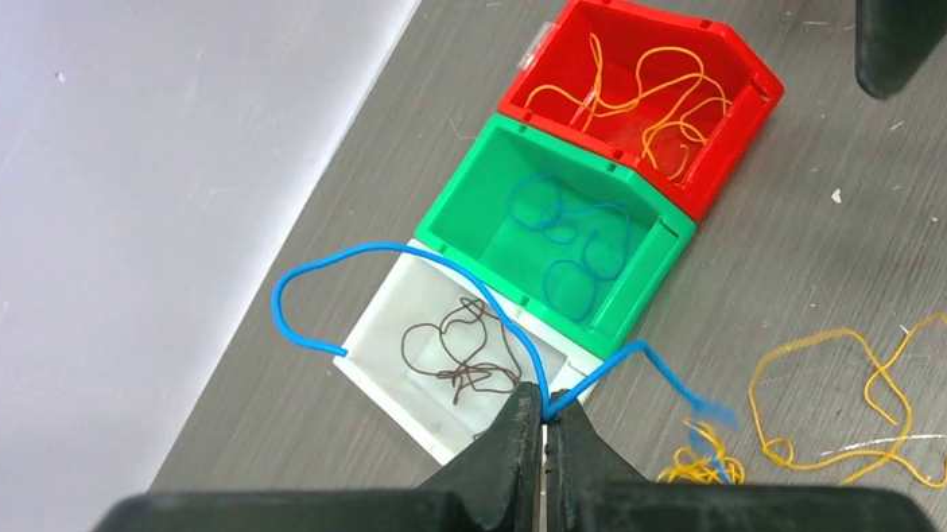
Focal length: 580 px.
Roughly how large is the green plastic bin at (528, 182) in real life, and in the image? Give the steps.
Actual size ≈ 18.3 cm
Edge pixels: (462, 163), (654, 290)
Apparent size = √((654 − 462)² + (290 − 163)²) = 230 px
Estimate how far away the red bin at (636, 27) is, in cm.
46.1
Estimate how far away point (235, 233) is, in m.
0.62
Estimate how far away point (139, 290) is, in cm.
56.9
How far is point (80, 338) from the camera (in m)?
0.54
